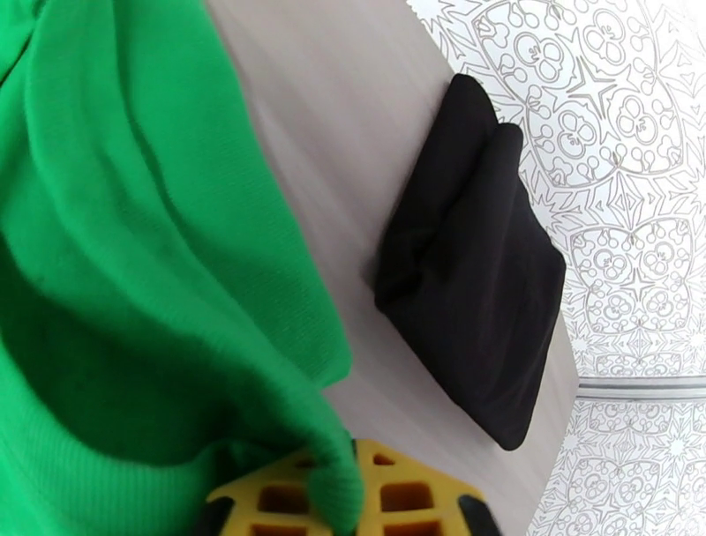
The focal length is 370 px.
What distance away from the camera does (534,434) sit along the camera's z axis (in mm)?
340

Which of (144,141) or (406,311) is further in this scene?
(406,311)

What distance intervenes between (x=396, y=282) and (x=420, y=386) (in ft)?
0.249

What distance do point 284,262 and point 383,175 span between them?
9.4 centimetres

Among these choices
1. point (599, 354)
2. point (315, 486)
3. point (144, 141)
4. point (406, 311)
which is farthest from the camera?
point (599, 354)

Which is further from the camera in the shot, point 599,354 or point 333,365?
point 599,354

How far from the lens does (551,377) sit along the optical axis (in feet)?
1.219

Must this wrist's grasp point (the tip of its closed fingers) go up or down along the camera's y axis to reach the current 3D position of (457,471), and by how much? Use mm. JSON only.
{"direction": "down", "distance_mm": 98}

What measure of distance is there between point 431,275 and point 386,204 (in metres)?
0.052

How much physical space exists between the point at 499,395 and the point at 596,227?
23.2cm

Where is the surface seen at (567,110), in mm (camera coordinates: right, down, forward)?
(193, -142, 257)

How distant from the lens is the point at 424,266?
0.172 meters

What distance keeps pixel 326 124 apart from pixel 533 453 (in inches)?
15.56

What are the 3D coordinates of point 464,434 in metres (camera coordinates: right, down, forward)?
(0.085, 0.118, 0.242)

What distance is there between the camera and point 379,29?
0.209 meters

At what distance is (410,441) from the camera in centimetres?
20.2

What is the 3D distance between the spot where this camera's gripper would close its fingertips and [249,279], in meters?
0.068

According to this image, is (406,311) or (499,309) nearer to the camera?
(406,311)

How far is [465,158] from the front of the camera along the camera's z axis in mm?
219

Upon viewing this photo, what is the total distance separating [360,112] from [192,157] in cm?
11.0

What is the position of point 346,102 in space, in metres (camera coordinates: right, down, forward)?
(-0.001, -0.091, 0.184)

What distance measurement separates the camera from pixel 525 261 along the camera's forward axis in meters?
0.244

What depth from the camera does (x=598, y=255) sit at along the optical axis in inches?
13.55

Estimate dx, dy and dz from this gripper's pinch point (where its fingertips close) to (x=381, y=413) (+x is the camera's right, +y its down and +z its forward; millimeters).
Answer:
(15, 26, 98)

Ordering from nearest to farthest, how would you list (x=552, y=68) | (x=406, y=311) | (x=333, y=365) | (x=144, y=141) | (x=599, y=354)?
(x=144, y=141)
(x=333, y=365)
(x=406, y=311)
(x=552, y=68)
(x=599, y=354)

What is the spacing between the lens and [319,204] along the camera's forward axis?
16.9cm

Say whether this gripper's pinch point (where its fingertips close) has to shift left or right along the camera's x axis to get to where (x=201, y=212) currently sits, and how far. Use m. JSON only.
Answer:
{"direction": "left", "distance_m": 0.051}
